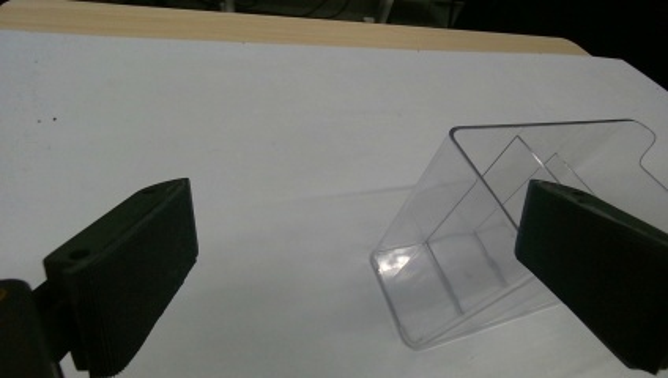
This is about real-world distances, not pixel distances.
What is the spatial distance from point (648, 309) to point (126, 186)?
22.9 centimetres

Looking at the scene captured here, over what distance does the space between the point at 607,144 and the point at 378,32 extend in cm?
32.7

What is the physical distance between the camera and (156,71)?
26.9 centimetres

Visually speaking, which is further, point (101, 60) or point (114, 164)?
point (101, 60)

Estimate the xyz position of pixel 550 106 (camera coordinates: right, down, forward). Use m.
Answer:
(0.244, -0.094, 0.384)

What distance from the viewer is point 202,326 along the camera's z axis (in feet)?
0.537

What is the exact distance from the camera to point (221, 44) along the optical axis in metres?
0.313

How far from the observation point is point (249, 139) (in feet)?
0.810

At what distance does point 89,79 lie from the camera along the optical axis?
24.8 cm

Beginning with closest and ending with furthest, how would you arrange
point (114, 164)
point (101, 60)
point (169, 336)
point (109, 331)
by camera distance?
point (109, 331), point (169, 336), point (114, 164), point (101, 60)

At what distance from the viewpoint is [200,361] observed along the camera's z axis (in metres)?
0.154

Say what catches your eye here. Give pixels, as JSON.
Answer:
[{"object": "box", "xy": [504, 237]}]

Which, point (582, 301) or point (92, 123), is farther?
point (92, 123)

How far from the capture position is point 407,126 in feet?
0.981

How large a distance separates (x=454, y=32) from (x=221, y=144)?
0.415m

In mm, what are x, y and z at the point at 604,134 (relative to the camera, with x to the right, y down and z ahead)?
(143, -29, 180)

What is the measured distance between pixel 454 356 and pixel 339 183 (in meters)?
0.126

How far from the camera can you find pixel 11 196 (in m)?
0.182
